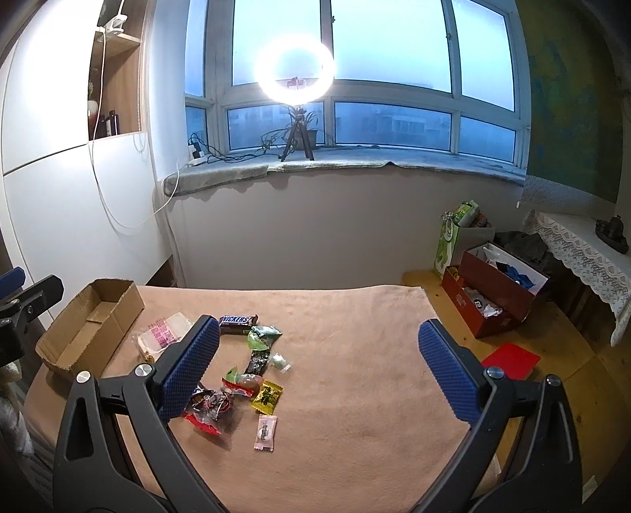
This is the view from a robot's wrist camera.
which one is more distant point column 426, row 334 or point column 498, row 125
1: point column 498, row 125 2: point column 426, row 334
1
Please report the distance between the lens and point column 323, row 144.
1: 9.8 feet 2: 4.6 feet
2
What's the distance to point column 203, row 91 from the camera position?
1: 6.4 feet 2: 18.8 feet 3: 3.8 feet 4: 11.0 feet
3
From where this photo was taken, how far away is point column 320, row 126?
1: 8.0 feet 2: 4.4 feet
2
